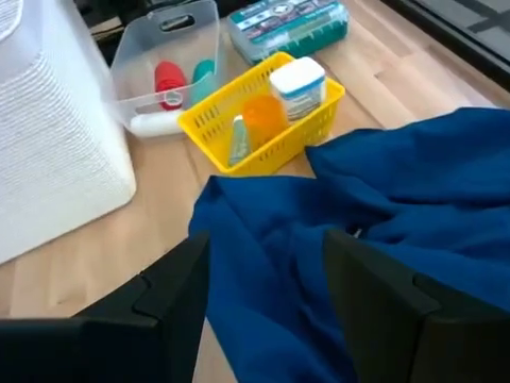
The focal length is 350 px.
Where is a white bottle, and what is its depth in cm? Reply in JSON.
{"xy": [298, 79], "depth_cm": 33.6}
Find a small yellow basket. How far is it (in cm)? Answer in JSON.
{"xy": [205, 121], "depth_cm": 40.5}
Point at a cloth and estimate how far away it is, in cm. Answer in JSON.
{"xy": [456, 187], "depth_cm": 23.6}
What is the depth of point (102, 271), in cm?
36.5
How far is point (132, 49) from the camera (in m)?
0.580
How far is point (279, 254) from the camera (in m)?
0.257
